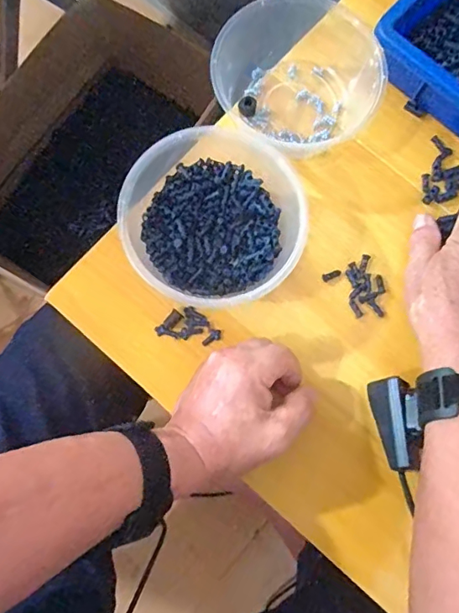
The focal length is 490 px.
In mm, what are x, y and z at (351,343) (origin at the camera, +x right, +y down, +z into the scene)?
(103, 31, 415)

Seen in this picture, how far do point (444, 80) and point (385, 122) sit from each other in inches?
2.26

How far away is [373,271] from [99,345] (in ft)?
0.799

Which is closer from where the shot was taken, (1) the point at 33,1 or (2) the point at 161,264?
(2) the point at 161,264

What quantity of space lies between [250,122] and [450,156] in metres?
0.185

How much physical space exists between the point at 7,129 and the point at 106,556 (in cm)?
74.0

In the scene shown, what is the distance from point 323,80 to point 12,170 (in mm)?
683

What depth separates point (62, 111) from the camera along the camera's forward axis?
3.043ft

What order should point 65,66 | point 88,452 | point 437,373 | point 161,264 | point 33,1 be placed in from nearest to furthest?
point 88,452 < point 437,373 < point 161,264 < point 33,1 < point 65,66

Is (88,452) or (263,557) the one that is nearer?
(88,452)

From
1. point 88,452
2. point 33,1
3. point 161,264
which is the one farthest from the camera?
point 33,1

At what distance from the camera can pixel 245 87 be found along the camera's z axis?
1.495ft

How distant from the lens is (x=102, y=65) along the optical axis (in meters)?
0.927

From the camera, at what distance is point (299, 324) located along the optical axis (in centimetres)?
42.0

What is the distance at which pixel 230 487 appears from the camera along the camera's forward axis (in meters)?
0.863

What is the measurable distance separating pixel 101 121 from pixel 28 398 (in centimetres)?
75.3

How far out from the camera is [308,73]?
45.7 centimetres

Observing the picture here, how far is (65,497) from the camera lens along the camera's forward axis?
261 mm

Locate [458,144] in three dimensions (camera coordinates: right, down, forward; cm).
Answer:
(21.0, -14.8, 44.6)

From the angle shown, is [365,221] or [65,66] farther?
[65,66]

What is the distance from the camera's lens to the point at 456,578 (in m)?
0.251

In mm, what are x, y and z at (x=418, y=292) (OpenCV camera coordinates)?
(148, -11, 382)

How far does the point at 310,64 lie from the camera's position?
457 millimetres
